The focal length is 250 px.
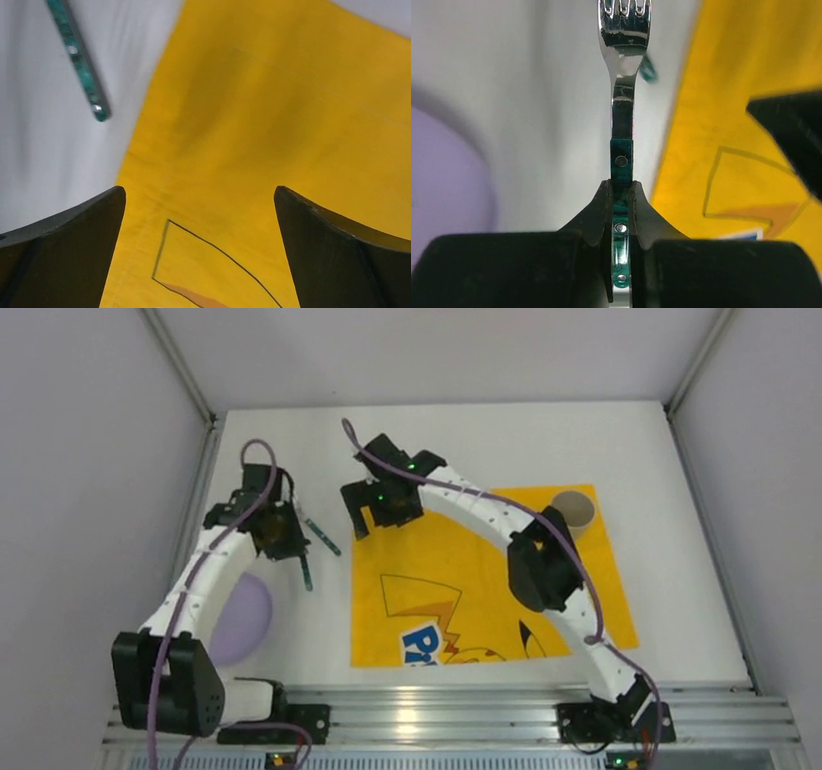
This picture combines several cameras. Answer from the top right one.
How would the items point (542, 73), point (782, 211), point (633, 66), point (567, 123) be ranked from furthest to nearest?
1. point (782, 211)
2. point (567, 123)
3. point (542, 73)
4. point (633, 66)

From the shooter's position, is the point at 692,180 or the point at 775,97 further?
the point at 692,180

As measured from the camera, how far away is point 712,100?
9.81 inches

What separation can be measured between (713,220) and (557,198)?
19.4 cm

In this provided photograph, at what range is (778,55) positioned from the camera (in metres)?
0.242

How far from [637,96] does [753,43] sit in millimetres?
120

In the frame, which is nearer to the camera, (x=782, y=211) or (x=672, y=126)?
(x=672, y=126)

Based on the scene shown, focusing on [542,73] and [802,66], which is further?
[802,66]

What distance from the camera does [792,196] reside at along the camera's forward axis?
0.319 metres

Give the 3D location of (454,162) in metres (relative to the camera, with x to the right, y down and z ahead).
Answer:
(-0.152, 0.008, 0.228)

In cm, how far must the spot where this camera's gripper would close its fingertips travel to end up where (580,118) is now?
10.8

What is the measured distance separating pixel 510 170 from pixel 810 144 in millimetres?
240

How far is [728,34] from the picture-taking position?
0.743 feet

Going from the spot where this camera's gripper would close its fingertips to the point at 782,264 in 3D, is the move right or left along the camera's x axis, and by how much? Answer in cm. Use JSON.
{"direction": "right", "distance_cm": 1.9}

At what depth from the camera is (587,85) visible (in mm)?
225

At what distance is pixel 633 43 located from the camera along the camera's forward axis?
0.109 m

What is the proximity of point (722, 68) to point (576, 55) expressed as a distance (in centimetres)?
13.7

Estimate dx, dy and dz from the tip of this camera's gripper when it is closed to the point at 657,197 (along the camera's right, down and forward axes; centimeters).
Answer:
(4.2, 3.0, 13.6)

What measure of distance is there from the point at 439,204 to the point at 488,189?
0.163ft

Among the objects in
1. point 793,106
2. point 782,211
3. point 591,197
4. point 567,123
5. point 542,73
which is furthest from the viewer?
point 782,211

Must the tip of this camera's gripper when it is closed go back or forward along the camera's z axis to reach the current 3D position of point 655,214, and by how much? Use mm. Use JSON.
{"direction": "back", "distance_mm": 57}

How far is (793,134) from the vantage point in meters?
0.150

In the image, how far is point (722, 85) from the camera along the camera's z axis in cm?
24.5

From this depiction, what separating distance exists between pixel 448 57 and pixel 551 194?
151 millimetres

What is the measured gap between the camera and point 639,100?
9.36 inches

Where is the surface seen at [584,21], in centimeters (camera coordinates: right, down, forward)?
(-2.9, -10.9, 20.4)

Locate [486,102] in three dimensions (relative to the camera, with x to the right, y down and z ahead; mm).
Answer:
(-115, -45, 216)
